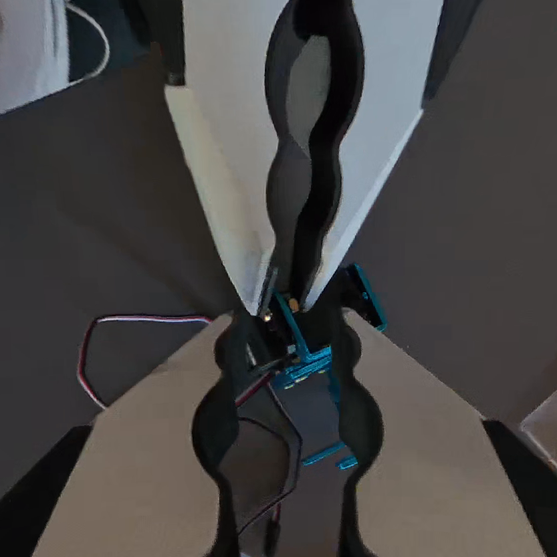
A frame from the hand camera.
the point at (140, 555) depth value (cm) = 6.7
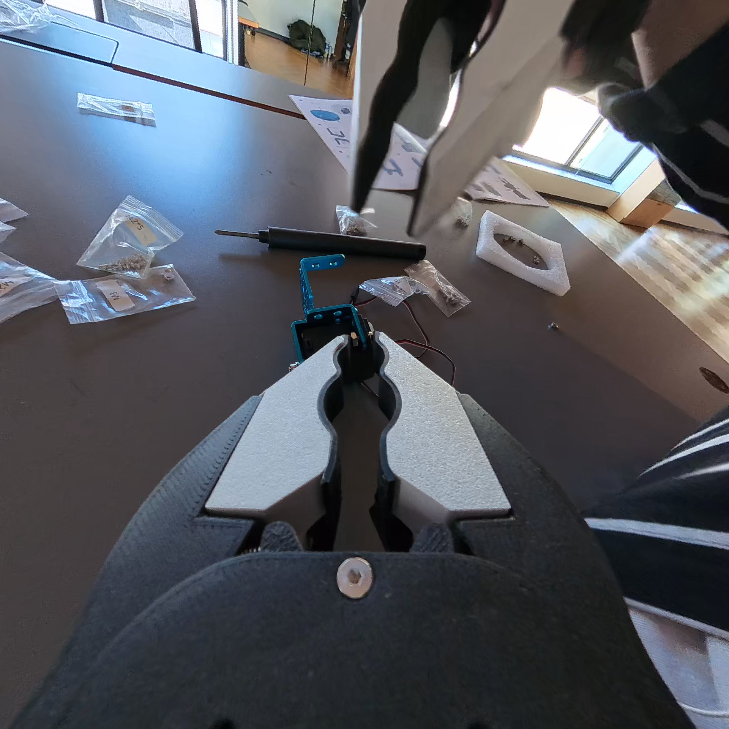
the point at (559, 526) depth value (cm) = 6.1
